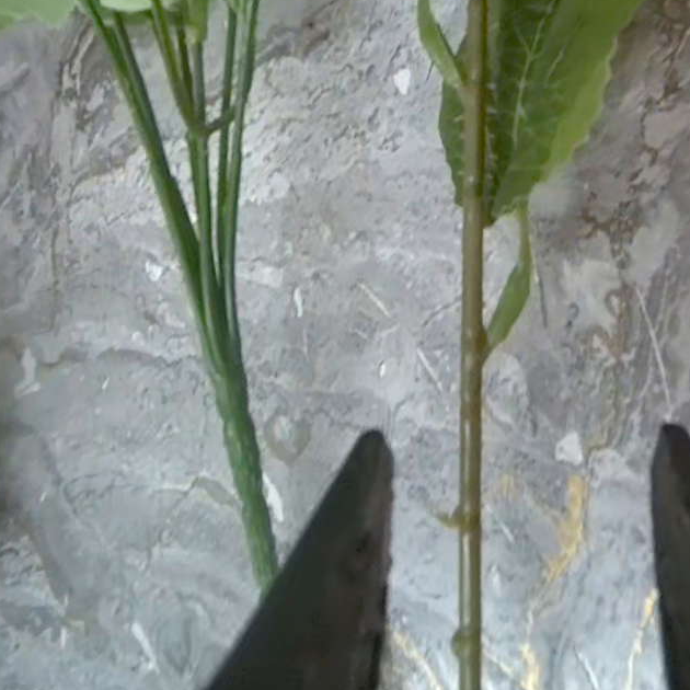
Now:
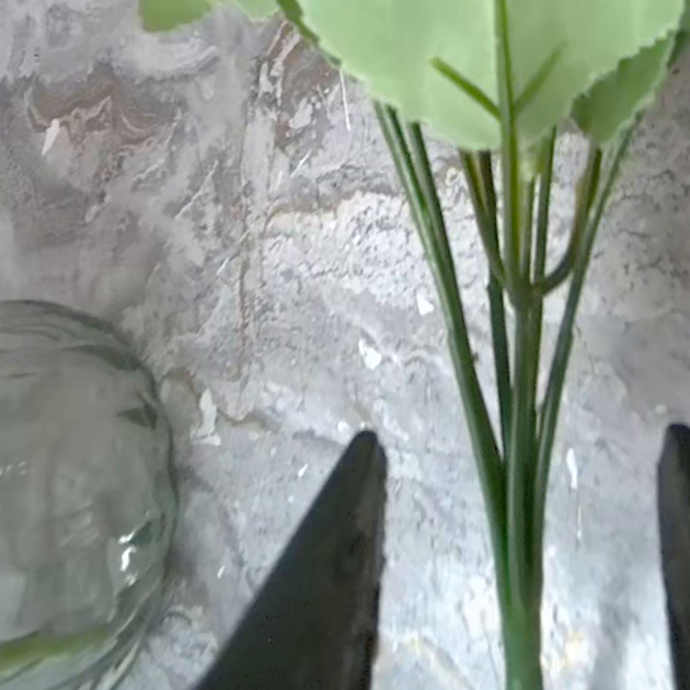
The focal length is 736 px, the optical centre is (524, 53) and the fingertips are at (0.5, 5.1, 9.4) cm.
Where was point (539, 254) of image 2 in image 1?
[201, 102]
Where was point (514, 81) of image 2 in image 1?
out of view
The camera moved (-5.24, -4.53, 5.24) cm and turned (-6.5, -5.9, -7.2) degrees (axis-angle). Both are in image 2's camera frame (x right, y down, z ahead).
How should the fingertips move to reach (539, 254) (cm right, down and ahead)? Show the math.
Match in image 1: (201, 102)
Lens distortion: small
Without the rotation = (201, 102) rotated by (6.5, 5.9, 7.2) degrees = (289, -16)
Parallax in y = -16 - 254 = -270 px
Pixels from centre = -16 - 53 = -69 px
Depth = (focal length · move down - pixels from centre · move ahead) / parallax = (736 · (-4.53) - (-69) · 5.24) / (-270) = (-3334.08 - (-361.56)) / (-270) = -2972.52 / (-270) = 11.0 cm
Right of the camera ≈ 0.2 cm
Down from the camera ≈ 2.8 cm
Offset = (right, down, depth) - fingertips = (0.2, 2.8, 11.0) - (0.5, 5.1, 9.4) = (-0.3, -2.3, 1.6) cm
Would closing now pinch that exact spot? no
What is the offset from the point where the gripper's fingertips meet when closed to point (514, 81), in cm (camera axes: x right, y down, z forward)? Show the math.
Match in image 1: out of view, so can't triangulate
Estimated depth ≈ 9.2 cm
Right of the camera = (x - centre x) · depth / focal length = (514 - 524) · 9.2 / 736 = -0.1 cm
Down from the camera = (y - centre y) · depth / focal length = (81 - 53) · 9.2 / 736 = 0.3 cm
Offset = (right, down, depth) - fingertips = (-0.1, 0.3, 9.2) - (0.5, 5.1, 9.4) = (-0.6, -4.8, -0.2) cm
Would closing now pinch that exact spot? no
